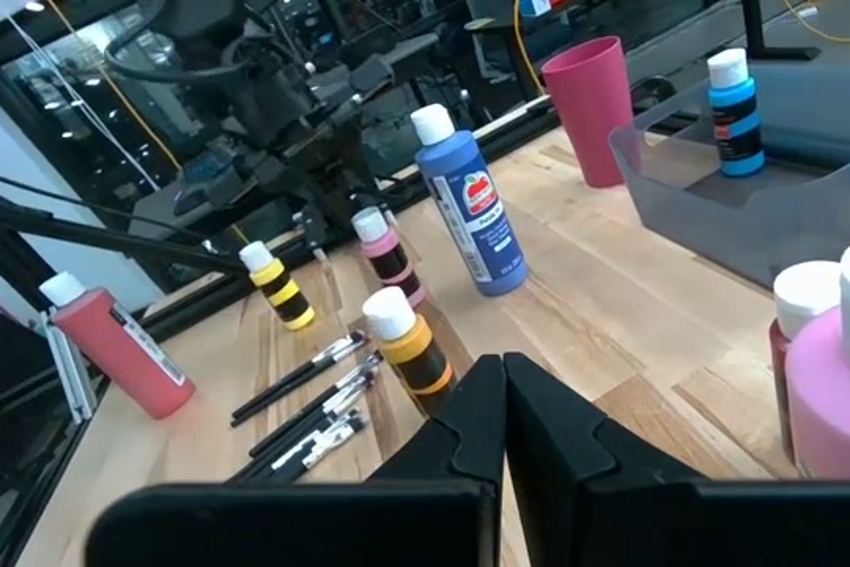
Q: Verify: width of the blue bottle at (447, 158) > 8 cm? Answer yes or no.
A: No
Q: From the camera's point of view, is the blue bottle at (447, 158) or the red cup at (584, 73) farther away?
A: The red cup is more distant.
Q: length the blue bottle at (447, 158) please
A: close to 16.7 cm
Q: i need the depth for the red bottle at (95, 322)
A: I'd estimate 45.9 cm.
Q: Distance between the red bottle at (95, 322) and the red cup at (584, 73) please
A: Roughly 49.9 cm.
